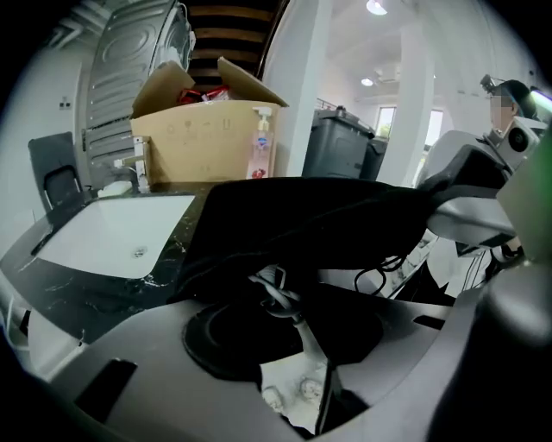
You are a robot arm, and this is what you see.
Q: Judging from the image, how far is the spot at (290, 116) from the spot at (350, 175) (cm)?
A: 64.7 cm.
Q: What distance separates the spot at (316, 129) from the camera (cm)?
A: 78.3 cm.
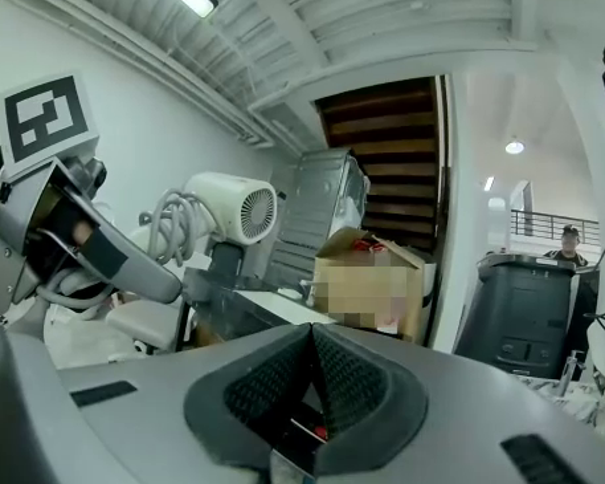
Q: Judging from the image, how far is the spot at (253, 157) from the dryer at (232, 214) (cm)?
A: 307.9 cm.
Q: What distance separates the dryer at (232, 214) from the camera (cm)?
A: 19.6 cm.
